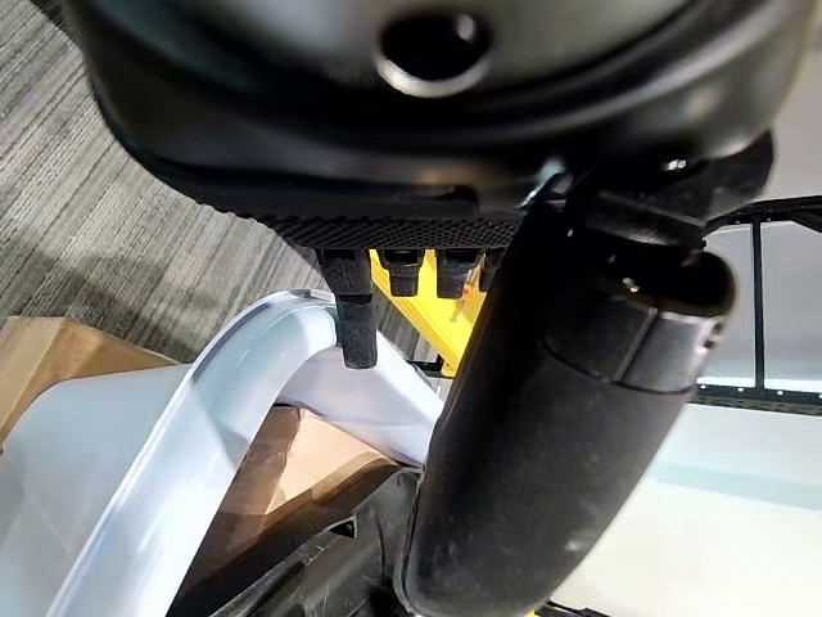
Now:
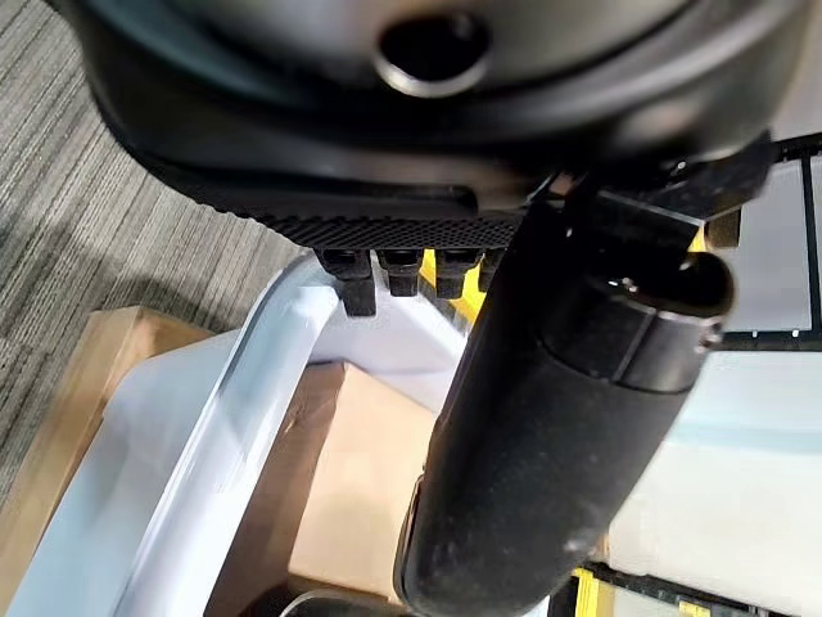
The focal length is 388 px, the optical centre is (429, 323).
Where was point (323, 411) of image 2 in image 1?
[272, 463]
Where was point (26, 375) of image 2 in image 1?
out of view
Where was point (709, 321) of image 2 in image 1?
on the gripper
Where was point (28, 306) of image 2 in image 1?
out of view
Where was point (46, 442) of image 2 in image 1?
out of view
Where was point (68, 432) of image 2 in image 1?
out of view
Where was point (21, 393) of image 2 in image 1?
out of view
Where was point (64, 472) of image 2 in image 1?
out of view
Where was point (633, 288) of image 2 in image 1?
on the gripper
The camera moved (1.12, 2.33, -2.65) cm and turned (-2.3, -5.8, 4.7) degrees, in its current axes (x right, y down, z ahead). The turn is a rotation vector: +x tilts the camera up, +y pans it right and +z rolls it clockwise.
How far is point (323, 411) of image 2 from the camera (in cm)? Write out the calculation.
Match in image 1: (272, 463)
Lens distortion: small
Without the rotation = (272, 463) rotated by (2.3, 5.8, -4.7) degrees = (328, 452)
Parallax in y = 452 - 411 = 41 px
Pixels from centre = 452 - 323 = 129 px
Depth = (focal length * move down - pixels from centre * move ahead) / parallax = (388 * 2.33 - 129 * (-2.65)) / 41 = (904.04 - (-341.85)) / 41 = 1245.89 / 41 = 30.4 cm
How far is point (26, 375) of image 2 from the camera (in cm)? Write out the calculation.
Match in image 1: out of view, so can't triangulate
Depth by eye: about 43.4 cm
